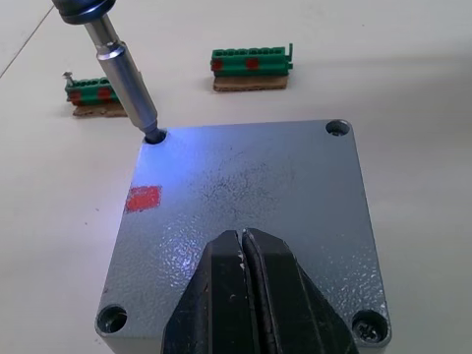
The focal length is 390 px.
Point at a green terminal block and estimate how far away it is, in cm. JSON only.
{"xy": [256, 61], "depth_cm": 21.2}
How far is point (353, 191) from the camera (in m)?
0.115
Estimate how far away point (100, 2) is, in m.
0.097
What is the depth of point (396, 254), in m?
0.129
